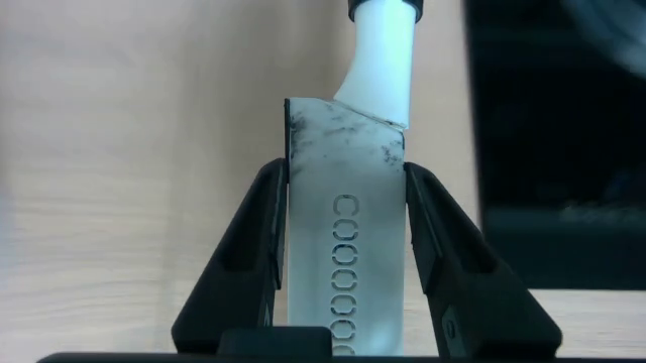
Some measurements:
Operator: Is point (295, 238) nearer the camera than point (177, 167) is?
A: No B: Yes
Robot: B
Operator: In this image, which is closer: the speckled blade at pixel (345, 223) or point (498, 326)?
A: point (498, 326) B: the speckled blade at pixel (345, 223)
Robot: A
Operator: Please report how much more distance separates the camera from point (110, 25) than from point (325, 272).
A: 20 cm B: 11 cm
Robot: B
